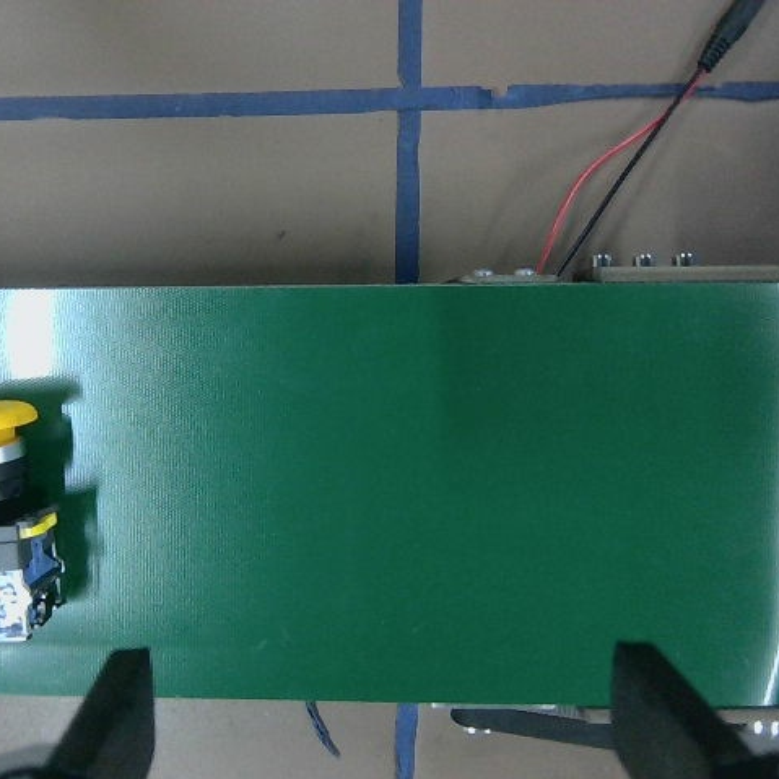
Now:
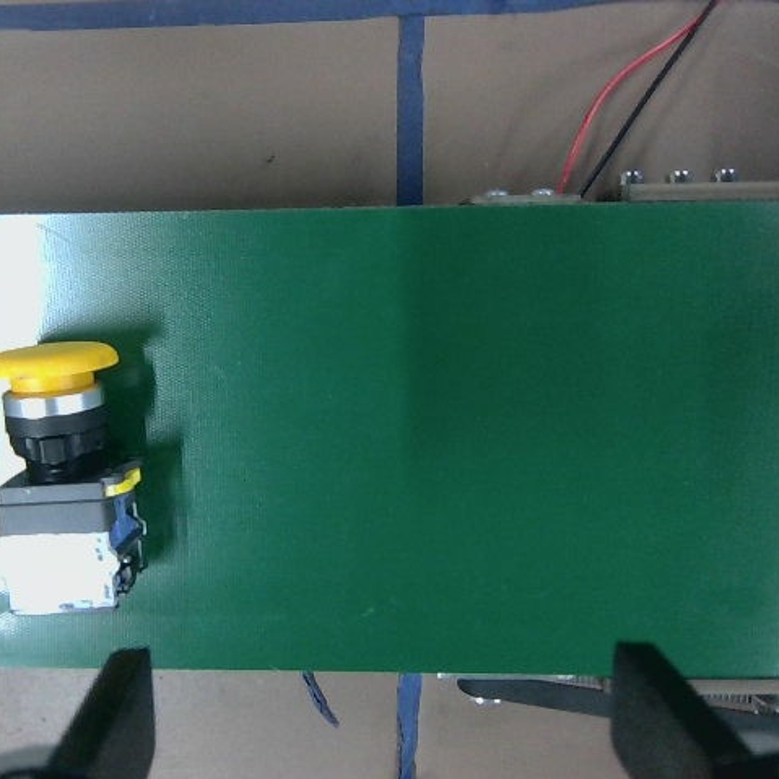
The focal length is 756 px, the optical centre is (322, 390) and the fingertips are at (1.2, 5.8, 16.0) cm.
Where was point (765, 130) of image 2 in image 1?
[724, 213]
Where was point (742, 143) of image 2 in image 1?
[704, 224]
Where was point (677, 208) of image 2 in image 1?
[642, 289]
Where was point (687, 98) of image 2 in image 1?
[655, 184]
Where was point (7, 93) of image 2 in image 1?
[41, 174]
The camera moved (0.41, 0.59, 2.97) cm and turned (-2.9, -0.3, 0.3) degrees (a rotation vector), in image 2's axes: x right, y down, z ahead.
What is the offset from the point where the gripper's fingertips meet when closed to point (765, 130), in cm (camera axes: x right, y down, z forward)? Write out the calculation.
Match in image 1: (724, 213)
Lens distortion: small
Corrected for the turn = (724, 213) rotated by (2.9, 0.3, -0.3) degrees = (733, 169)
Disparity in y = 169 - 130 = 39 px
Pixels from centre = 169 - 390 = -221 px
Depth = (focal length * move down - pixels from centre * move ahead) / disparity = (756 * 0.59 - (-221) * 2.97) / 39 = (446.04 - (-656.37)) / 39 = 1102.41 / 39 = 28.3 cm
Right of the camera = (x - centre x) * depth / focal length = (765 - 322) * 28.3 / 756 = 16.6 cm
Down from the camera = (y - centre y) * depth / focal length = (130 - 390) * 28.3 / 756 = -9.7 cm
From the fingertips = (right, down, depth) - fingertips = (16.6, -9.7, 28.3) - (1.2, 5.8, 16.0) = (15.4, -15.5, 12.3) cm
Between the fingers? no
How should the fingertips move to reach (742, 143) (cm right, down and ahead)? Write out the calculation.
Match in image 1: (704, 224)
Lens distortion: small
Corrected for the turn = (704, 224) rotated by (2.9, 0.3, -0.3) degrees = (713, 181)
Disparity in y = 181 - 143 = 38 px
Pixels from centre = 181 - 390 = -209 px
Depth = (focal length * move down - pixels from centre * move ahead) / disparity = (756 * 0.59 - (-209) * 2.97) / 38 = (446.04 - (-620.73)) / 38 = 1066.77 / 38 = 28.1 cm
Right of the camera = (x - centre x) * depth / focal length = (742 - 322) * 28.1 / 756 = 15.6 cm
Down from the camera = (y - centre y) * depth / focal length = (143 - 390) * 28.1 / 756 = -9.2 cm
From the fingertips = (right, down, depth) - fingertips = (15.6, -9.2, 28.1) - (1.2, 5.8, 16.0) = (14.4, -15.0, 12.1) cm
Between the fingers? no
